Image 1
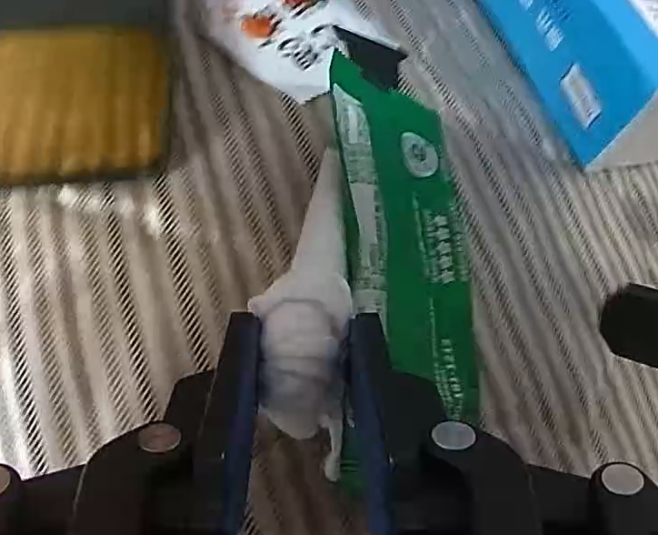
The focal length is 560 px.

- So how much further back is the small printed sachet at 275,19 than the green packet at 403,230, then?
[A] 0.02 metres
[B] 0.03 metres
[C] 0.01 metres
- B
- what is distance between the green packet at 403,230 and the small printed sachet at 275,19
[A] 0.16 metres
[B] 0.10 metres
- B
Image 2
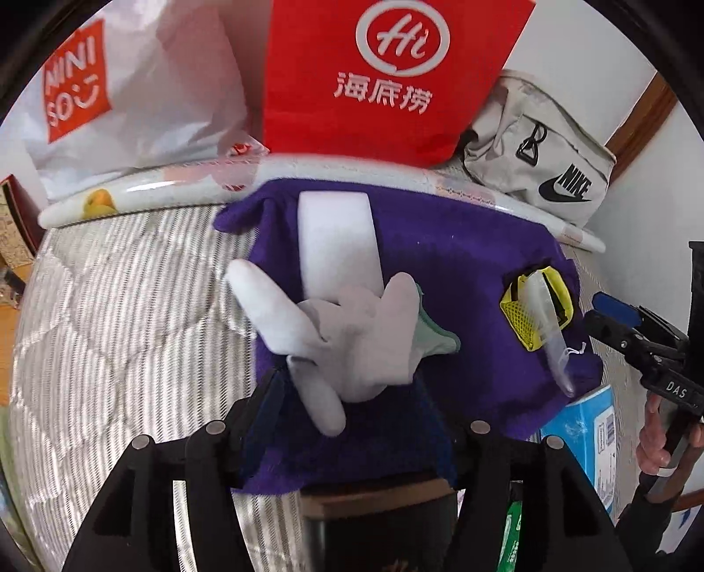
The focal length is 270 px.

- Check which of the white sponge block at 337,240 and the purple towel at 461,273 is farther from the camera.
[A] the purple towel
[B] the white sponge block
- A
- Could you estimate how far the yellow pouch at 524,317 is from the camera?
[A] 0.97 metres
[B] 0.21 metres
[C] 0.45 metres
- B
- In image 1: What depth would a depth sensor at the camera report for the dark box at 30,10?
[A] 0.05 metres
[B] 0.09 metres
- B
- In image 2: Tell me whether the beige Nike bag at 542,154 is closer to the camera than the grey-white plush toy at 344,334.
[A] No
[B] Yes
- A
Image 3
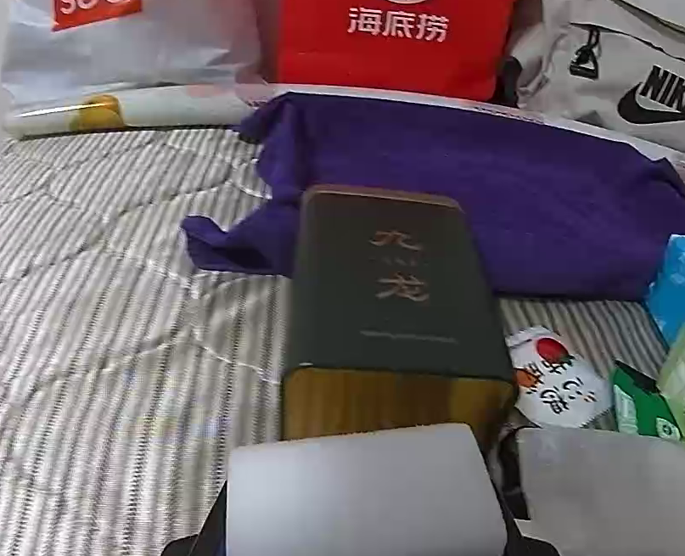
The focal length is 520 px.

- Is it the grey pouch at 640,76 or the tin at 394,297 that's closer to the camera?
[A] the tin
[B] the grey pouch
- A
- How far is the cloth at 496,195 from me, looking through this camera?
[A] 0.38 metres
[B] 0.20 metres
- A
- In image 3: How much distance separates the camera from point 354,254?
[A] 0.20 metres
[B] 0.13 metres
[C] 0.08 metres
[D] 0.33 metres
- A
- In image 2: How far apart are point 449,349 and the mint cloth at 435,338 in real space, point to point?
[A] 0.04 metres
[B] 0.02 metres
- B
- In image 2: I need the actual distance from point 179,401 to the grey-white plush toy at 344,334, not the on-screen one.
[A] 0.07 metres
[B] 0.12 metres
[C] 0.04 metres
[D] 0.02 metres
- B
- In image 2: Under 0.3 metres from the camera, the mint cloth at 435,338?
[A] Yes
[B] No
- A
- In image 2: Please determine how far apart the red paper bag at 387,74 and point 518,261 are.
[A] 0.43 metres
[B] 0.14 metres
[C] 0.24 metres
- C
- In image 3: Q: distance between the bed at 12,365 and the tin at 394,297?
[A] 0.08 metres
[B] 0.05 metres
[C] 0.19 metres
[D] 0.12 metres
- C
